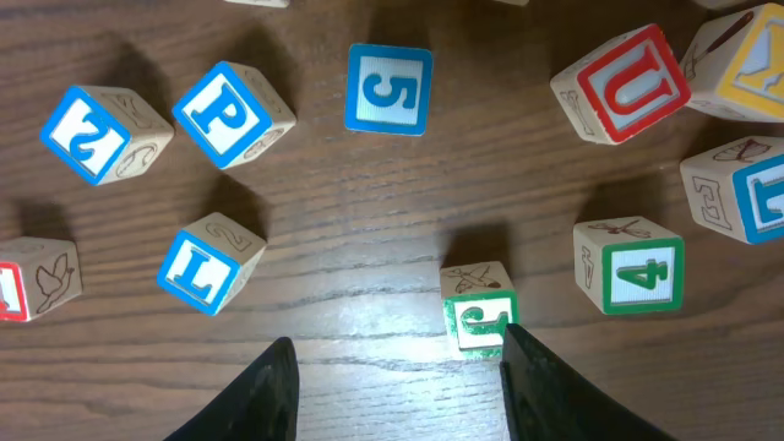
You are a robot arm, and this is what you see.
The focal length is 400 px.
Is the block at pixel (621, 87) closer to the image's left edge than to its right edge? Answer: no
If a scanner bar swept this photo starting at its right side, which would it pass over sooner, the blue-framed cube at pixel (390, 71) or the block at pixel (621, 87)? Answer: the block
